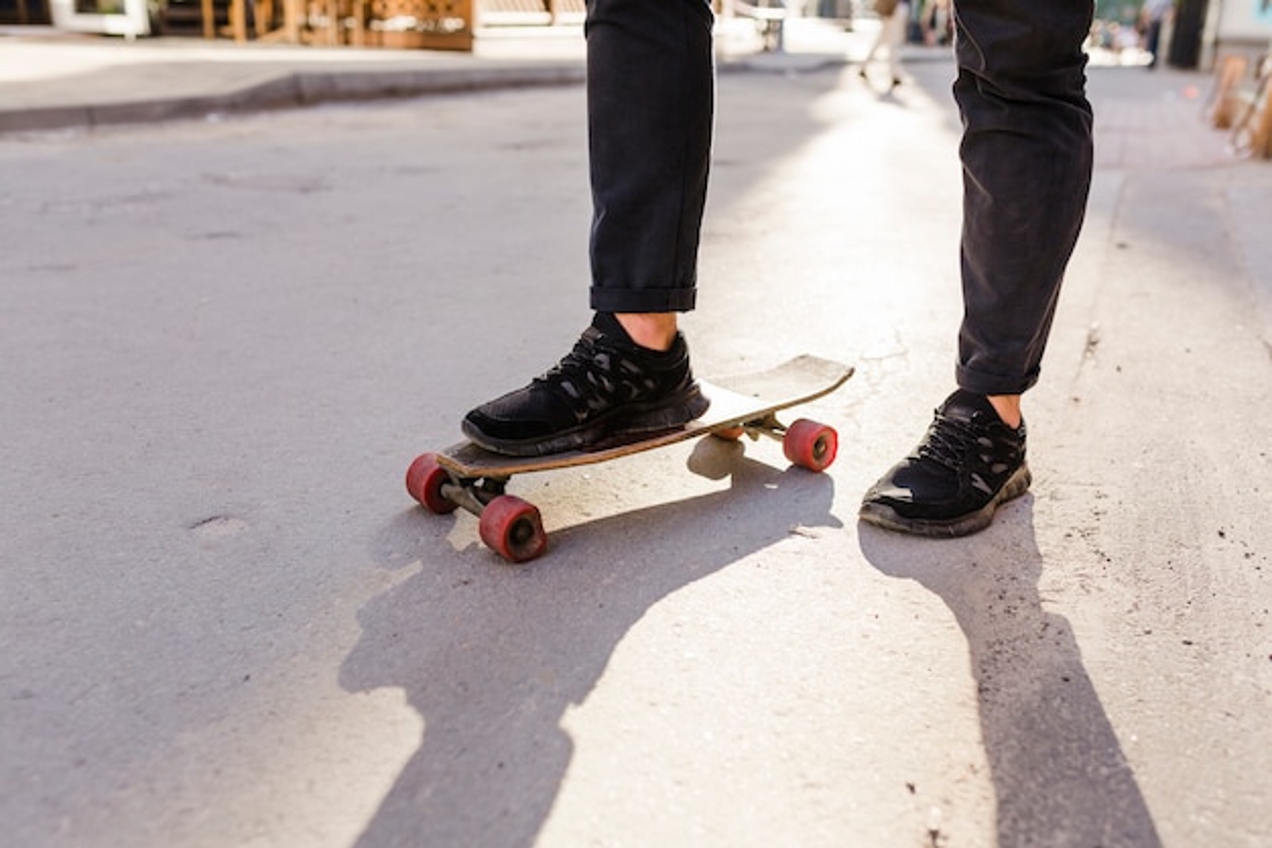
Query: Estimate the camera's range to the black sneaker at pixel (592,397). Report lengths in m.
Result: 2.22 m
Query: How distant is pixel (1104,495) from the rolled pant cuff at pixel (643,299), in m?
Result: 0.63 m
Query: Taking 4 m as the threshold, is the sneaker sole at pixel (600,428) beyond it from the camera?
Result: no
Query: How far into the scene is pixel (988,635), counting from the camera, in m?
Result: 1.95 m
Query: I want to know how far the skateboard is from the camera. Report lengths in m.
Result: 2.29 m
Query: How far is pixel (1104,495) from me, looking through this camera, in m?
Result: 2.31 m
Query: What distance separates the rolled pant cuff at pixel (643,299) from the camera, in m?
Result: 2.22 m
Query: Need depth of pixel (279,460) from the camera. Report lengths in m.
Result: 2.37 m
